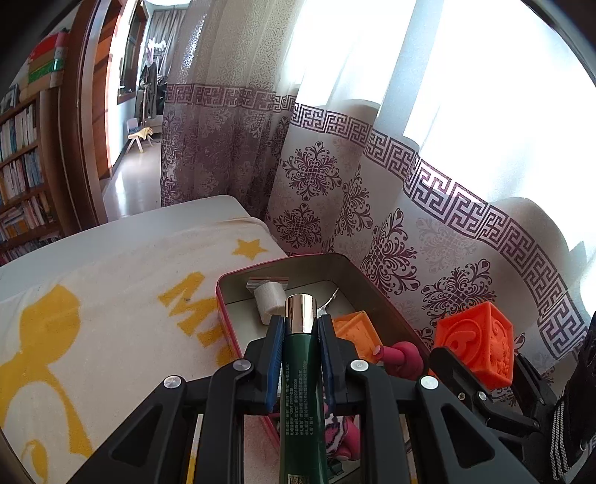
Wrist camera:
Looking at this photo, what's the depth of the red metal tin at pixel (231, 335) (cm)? The red metal tin at pixel (231, 335) sits about 19.1 centimeters away.
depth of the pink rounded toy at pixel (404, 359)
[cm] Estimated at 20.3 centimeters.
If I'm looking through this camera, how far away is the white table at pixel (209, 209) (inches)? About 17.4 inches.
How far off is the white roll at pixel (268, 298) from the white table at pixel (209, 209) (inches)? 11.3 inches or so.
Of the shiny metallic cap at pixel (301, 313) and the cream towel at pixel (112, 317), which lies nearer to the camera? The shiny metallic cap is closest.
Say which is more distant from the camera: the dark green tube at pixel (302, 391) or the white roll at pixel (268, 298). Looks like the white roll.
